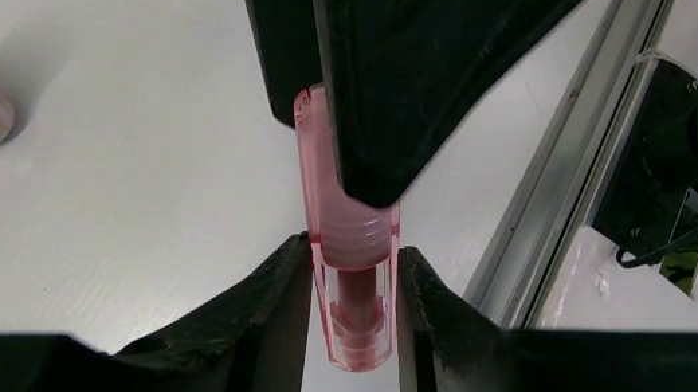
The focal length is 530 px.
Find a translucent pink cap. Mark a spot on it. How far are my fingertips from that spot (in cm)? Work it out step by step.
Where the fingertips would meet: pixel (352, 253), depth ≈ 14.9 cm
Translucent pink cap: pixel (355, 236), depth ≈ 13.9 cm
Forward = object depth - fingertip depth = 13.9 - 14.9 = -1.0 cm
Right of the fingertips ≈ 0.1 cm
Down from the fingertips ≈ -0.5 cm
Total distance = √(forward² + right² + down²) = √((-1.0)² + 0.1² + (-0.5)²) = 1.1 cm
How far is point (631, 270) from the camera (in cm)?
46.0
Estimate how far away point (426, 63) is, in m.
0.091
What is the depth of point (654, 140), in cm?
46.8
